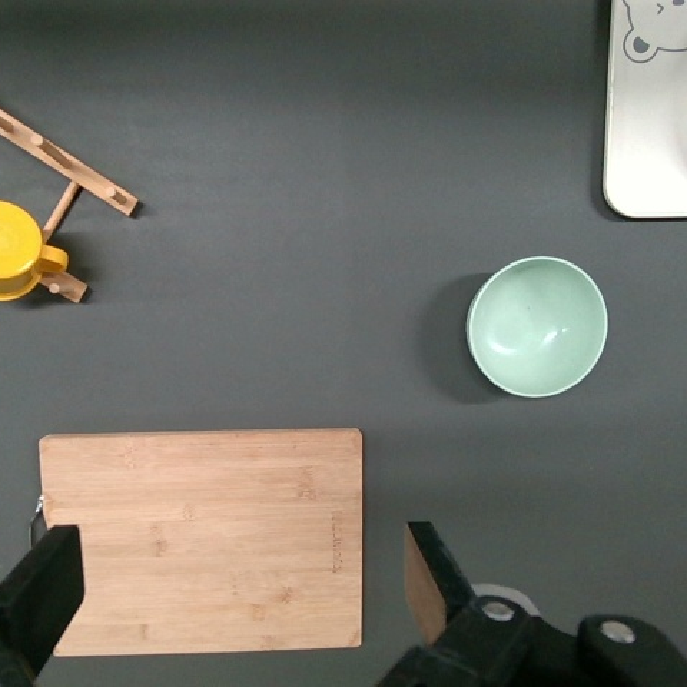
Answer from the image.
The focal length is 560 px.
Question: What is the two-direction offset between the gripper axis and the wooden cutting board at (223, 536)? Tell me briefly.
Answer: Move the gripper 50mm left and 170mm down.

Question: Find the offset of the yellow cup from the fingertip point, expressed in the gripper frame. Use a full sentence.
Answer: The move that takes the tool tip to the yellow cup, in its own frame, is 222mm left, 113mm up and 304mm forward.

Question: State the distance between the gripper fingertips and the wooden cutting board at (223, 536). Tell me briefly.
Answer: The wooden cutting board lies roughly 441mm from the fingertips.

